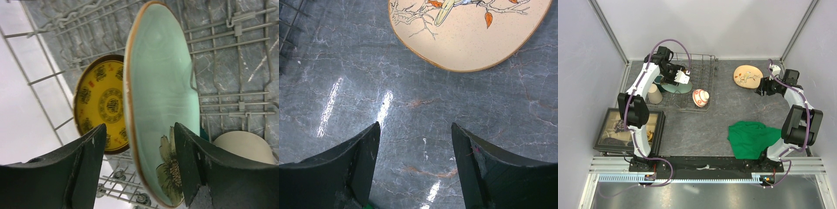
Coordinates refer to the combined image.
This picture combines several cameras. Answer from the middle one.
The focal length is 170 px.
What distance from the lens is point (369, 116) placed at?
27.3 centimetres

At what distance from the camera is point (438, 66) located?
0.22 m

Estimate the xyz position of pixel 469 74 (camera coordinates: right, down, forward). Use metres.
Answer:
(0.073, -0.042, 0.238)

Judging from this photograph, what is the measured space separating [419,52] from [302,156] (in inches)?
10.84

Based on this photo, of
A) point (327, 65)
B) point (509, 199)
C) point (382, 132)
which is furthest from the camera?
point (327, 65)

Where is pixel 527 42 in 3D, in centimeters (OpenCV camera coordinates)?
(14.4, -8.3, 22.1)

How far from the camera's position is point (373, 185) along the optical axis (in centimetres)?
27.0

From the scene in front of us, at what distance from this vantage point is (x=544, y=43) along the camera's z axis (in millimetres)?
217

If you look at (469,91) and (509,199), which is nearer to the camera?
(509,199)

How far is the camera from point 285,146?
31.2 centimetres

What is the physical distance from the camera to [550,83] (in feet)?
0.70

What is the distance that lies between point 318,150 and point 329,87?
0.11m

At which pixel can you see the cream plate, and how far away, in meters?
[466, 34], 0.229 meters

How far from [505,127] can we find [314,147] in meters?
0.31

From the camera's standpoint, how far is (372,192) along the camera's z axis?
27.0 centimetres

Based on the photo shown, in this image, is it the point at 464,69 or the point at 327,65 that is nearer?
the point at 464,69

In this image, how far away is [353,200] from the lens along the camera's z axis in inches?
3.47

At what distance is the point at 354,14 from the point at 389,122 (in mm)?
189
